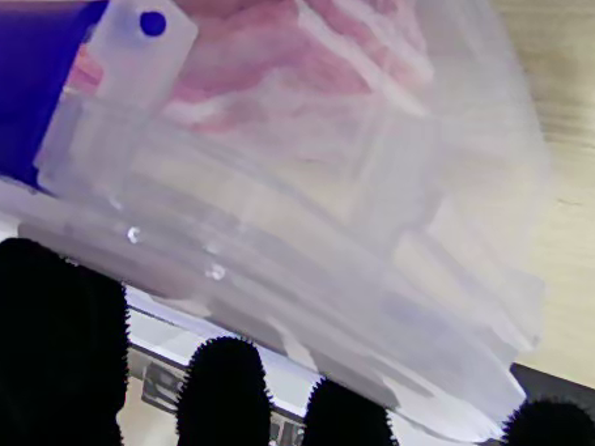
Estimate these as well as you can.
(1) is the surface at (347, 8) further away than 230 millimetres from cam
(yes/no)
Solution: No.
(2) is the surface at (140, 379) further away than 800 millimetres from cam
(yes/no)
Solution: No.
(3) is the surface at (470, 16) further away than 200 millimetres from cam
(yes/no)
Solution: No.
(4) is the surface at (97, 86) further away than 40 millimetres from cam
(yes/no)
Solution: Yes.
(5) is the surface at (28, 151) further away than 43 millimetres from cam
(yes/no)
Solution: Yes.
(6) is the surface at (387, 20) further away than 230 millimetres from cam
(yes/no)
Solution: No.
